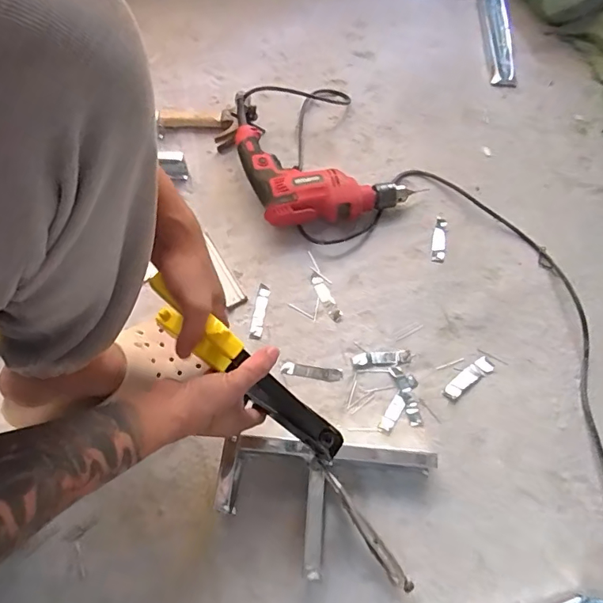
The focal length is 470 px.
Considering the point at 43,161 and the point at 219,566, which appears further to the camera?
the point at 219,566

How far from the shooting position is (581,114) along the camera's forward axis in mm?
858

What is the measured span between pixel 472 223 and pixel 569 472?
387 mm

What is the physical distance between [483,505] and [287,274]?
1.338 ft

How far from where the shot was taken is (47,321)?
1.059 feet

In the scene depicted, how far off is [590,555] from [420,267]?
1.376ft

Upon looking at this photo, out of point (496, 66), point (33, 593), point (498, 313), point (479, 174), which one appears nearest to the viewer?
point (33, 593)

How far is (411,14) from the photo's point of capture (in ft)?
3.376

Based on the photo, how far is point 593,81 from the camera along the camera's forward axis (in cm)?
89.8

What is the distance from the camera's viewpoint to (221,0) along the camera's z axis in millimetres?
1095

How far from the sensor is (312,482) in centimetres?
55.0

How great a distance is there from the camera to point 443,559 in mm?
533

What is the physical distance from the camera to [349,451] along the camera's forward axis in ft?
1.799

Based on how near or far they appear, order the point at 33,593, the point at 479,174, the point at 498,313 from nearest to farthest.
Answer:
the point at 33,593 → the point at 498,313 → the point at 479,174

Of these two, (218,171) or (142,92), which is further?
(218,171)

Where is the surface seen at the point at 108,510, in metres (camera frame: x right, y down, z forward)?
(-0.235, 0.254, 0.564)

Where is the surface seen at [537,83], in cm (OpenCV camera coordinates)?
(45.6, -42.1, 90.6)

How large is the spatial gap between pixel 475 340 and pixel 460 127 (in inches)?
16.90

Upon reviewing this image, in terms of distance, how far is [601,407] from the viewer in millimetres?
621

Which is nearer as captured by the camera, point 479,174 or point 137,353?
point 137,353

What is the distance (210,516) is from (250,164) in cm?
51.3

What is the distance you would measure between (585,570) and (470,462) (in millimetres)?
161

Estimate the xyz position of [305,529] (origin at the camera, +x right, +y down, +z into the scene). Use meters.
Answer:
(0.005, 0.260, 0.531)
